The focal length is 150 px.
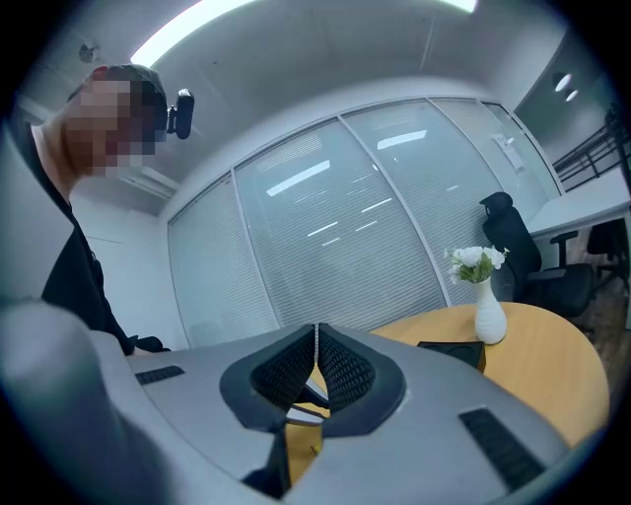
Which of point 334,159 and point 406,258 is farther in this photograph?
point 334,159

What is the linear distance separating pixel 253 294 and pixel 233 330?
37.5cm

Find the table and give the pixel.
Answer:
(552, 366)

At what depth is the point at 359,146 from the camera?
99.9 cm

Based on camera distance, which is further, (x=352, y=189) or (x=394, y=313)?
(x=352, y=189)

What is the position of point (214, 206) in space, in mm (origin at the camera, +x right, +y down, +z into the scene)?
(-938, -417, 1185)

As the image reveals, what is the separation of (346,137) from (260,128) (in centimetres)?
88.9

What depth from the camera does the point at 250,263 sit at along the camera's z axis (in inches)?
41.02

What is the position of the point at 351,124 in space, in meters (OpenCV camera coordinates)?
(0.302, -1.099, 1.040)

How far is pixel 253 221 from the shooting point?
1.086 metres

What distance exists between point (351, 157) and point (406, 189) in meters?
0.470

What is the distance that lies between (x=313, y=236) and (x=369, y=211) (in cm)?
40.6

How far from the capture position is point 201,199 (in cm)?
123.7

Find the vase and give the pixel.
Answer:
(488,316)

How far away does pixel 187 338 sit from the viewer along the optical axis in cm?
108.2

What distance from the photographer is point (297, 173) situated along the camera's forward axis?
3.504 feet

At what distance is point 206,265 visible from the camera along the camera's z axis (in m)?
1.120

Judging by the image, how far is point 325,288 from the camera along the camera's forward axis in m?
0.929
